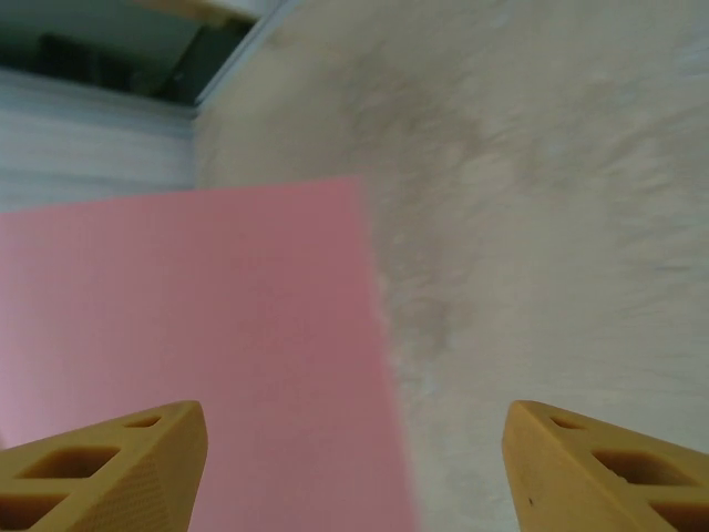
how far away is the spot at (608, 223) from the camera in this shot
22.6 cm.
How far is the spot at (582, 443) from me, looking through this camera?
7.1 cm.
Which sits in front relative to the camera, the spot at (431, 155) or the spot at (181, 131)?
The spot at (431, 155).
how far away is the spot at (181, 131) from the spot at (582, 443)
86.0 cm.
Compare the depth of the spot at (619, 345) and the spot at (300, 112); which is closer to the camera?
The spot at (619, 345).
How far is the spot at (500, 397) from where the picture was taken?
27.9 cm.
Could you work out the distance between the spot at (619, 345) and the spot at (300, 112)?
38.0 cm.
